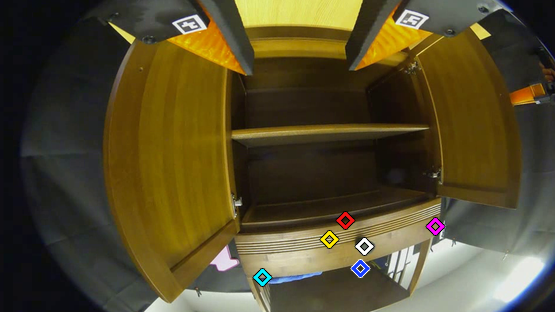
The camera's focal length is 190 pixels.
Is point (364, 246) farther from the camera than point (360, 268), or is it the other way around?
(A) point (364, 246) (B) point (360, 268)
B
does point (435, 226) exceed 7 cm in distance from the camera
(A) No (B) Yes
B
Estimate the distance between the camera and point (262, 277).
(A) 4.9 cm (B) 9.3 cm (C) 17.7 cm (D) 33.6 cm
C
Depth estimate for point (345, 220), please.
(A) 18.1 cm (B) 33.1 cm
A
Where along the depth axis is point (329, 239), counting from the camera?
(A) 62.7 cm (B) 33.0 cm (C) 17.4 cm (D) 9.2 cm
C
